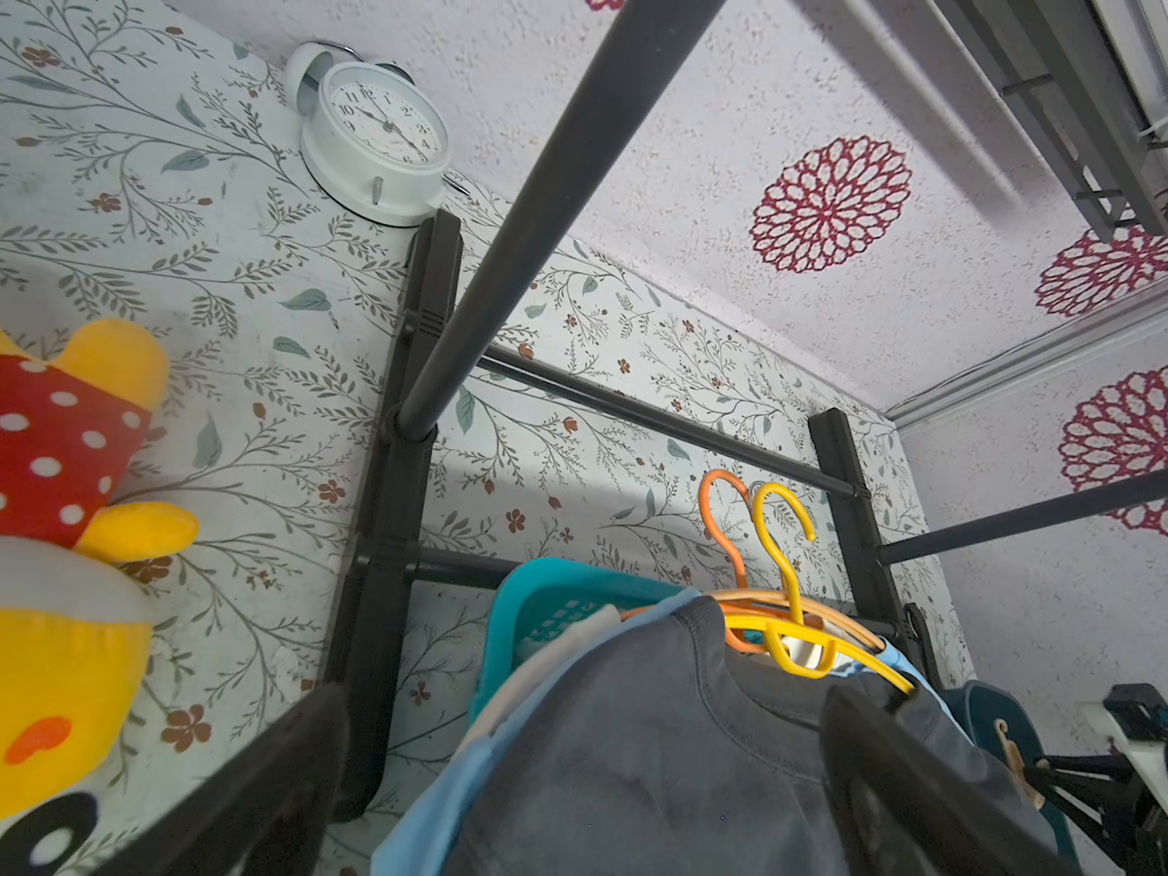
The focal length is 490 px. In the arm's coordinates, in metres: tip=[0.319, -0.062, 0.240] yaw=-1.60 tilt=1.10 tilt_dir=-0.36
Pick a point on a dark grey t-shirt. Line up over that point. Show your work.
Dark grey t-shirt: pixel (661, 771)
Spot straight below the gripper: (375, 730)
Gap right in the image ~ 0.094 m
Gap up in the image ~ -0.015 m
Image right, in the arm's axes = (cos(yaw), sin(yaw)) = (cos(-1.60), sin(-1.60)) = (-0.029, -1.000)
Image up, in the arm's axes = (-sin(yaw), cos(yaw)) = (1.000, -0.029)
Move = gap right * image right + gap up * image up = 0.094 * (-0.029, -1.000) + (-0.015) * (1.000, -0.029) = (-0.018, -0.094) m
Target = tip + move = (0.319, -0.062) + (-0.018, -0.094) = (0.301, -0.156) m
Distance to move = sqrt((-0.018)**2 + (-0.094)**2) = 0.096 m
Lined up to begin with (within 0.02 m)? 0.096 >= 0.02, so no
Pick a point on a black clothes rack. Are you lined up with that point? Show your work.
Black clothes rack: pixel (442, 348)
Spot straight below the gripper: (375, 730)
Gap right in the image ~ -0.020 m (measured in the arm's xy plane; from this camera angle, the point appears right of the landing spot)
Gap up in the image ~ 0.151 m
Image right, in the arm's axes = (cos(yaw), sin(yaw)) = (cos(-1.60), sin(-1.60)) = (-0.029, -1.000)
Image up, in the arm's axes = (-sin(yaw), cos(yaw)) = (1.000, -0.029)
Move = gap right * image right + gap up * image up = -0.020 * (-0.029, -1.000) + 0.151 * (1.000, -0.029) = (0.152, 0.016) m
Target = tip + move = (0.319, -0.062) + (0.152, 0.016) = (0.471, -0.046) m
Distance to move = sqrt(0.152**2 + 0.016**2) = 0.153 m
Lined up (within 0.02 m)? 0.153 >= 0.02, so no
